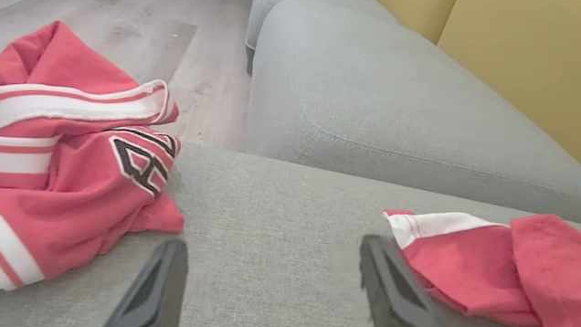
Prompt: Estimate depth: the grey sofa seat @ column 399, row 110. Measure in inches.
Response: roughly 28.8 inches

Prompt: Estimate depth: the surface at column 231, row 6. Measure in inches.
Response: roughly 118.3 inches

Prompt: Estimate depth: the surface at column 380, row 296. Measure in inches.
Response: roughly 3.4 inches

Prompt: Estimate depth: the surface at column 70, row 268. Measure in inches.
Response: roughly 9.2 inches

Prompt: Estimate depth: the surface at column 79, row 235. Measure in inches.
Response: roughly 8.7 inches

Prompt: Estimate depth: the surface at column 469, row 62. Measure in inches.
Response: roughly 56.1 inches

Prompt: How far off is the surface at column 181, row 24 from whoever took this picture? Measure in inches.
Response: roughly 90.6 inches

